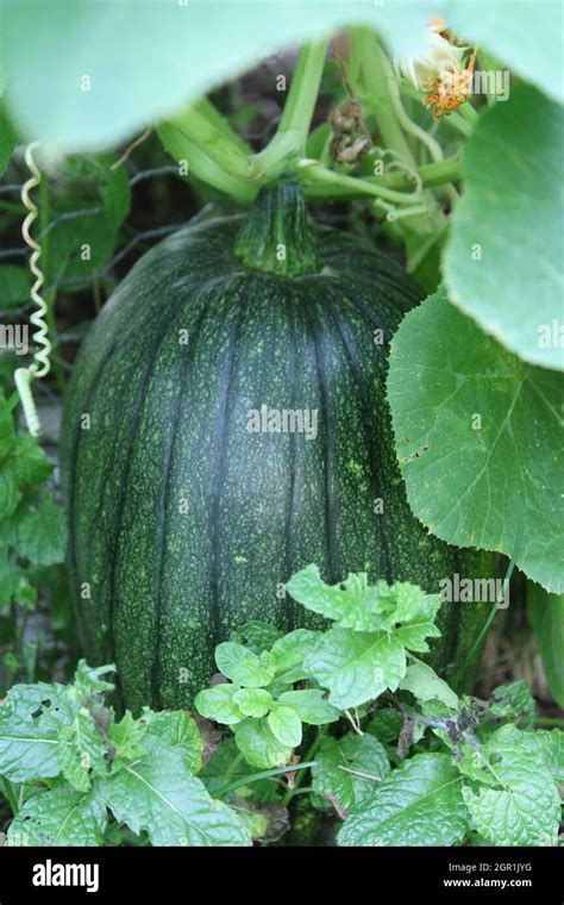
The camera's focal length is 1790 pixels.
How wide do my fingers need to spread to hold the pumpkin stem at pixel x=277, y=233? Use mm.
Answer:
Roughly 44 millimeters.
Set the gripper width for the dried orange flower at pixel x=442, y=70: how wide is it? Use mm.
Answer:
Roughly 41 millimeters.
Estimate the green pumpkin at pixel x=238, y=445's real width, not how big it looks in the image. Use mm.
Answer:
Roughly 264 millimeters.
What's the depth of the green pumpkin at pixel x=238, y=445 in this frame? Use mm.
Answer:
Roughly 1028 millimeters.
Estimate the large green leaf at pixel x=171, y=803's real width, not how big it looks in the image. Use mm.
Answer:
Roughly 42 millimeters.
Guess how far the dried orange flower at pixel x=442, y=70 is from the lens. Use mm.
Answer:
Roughly 1014 millimeters.
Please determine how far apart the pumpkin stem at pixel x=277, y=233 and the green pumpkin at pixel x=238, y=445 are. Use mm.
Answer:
Roughly 144 millimeters.
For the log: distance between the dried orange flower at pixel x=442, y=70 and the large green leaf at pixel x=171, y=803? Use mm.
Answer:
Roughly 433 millimeters.
